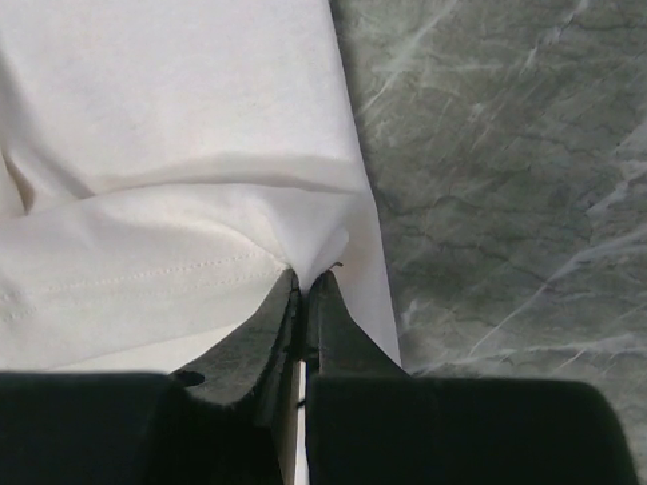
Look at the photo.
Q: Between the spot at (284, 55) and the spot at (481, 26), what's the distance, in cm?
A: Somewhere around 5.2 cm.
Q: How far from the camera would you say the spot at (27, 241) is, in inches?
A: 6.2 in, roughly.
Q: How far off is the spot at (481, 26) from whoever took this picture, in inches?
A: 5.2 in.
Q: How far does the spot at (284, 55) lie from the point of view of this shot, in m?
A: Around 0.140 m.
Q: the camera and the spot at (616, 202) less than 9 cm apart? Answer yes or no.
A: no
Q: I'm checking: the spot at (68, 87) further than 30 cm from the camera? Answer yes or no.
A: no
